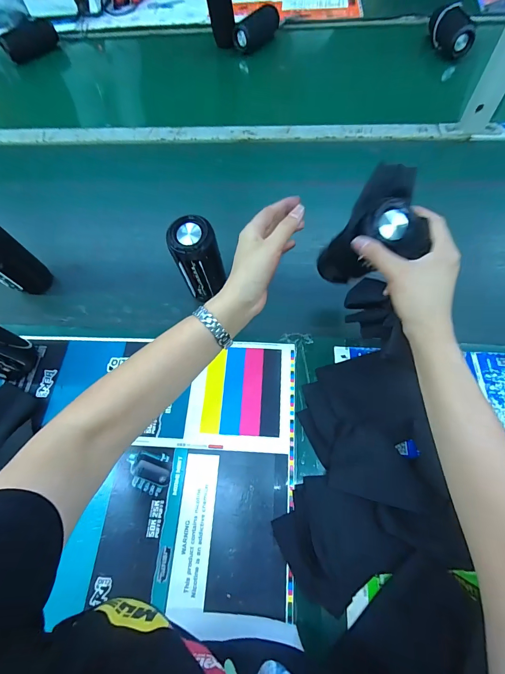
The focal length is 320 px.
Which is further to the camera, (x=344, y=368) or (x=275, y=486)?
(x=344, y=368)

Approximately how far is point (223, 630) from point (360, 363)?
334 mm

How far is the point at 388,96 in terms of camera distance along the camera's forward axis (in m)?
0.97

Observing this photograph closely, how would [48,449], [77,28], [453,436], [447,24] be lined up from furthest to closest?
1. [77,28]
2. [447,24]
3. [453,436]
4. [48,449]

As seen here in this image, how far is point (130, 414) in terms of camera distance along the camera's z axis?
311 mm

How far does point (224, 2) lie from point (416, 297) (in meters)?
0.93

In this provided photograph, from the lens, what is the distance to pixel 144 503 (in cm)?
39.1

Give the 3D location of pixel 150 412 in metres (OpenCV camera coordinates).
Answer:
(-0.106, 0.078, 0.331)

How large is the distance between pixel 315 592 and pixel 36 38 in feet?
4.45

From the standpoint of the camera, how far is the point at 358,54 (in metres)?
0.95

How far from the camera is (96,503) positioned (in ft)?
1.27

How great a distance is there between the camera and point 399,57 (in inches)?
35.50

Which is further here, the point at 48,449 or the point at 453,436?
the point at 453,436

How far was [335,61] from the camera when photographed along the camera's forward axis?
3.205 feet

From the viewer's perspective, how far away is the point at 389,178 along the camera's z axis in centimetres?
36.1

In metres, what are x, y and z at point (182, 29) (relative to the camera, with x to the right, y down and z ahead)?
(-0.201, -0.887, 0.920)

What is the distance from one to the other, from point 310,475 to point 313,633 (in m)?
0.15

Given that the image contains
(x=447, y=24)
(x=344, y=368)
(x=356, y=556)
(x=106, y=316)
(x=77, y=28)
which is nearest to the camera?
(x=356, y=556)

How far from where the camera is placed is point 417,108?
928 millimetres

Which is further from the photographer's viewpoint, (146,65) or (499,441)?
(146,65)

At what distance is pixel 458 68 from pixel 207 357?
3.322 feet

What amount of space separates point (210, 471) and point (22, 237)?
77.4 cm

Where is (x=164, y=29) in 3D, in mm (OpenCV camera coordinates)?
(-254, -886, 920)
